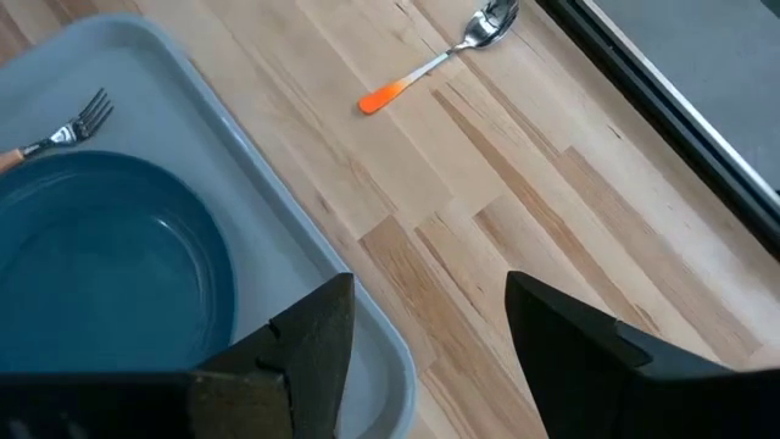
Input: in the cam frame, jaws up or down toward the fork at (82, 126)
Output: up
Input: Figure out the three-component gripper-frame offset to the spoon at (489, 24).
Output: 7.3 cm to the right / 9.7 cm up / 30.6 cm forward
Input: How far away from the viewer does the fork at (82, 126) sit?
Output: approx. 35.5 cm
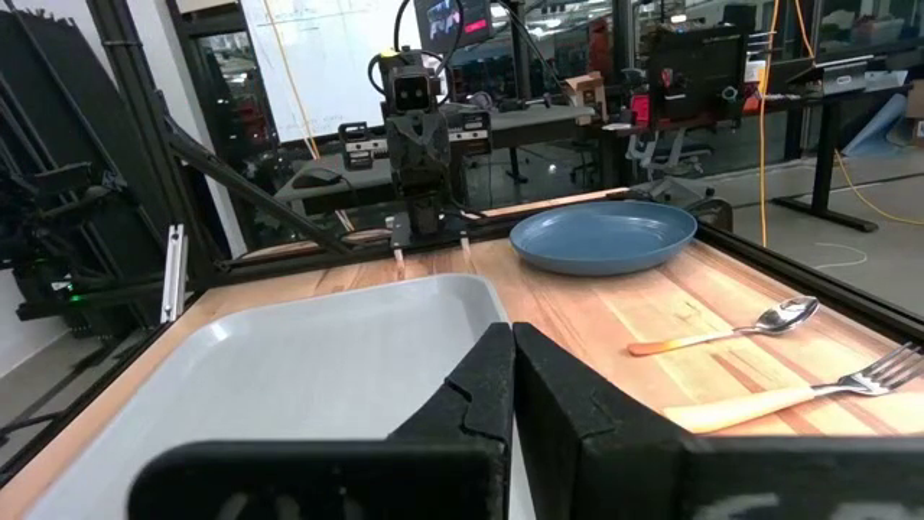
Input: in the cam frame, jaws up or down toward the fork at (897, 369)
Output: down
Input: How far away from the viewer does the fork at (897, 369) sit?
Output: approx. 35.3 cm
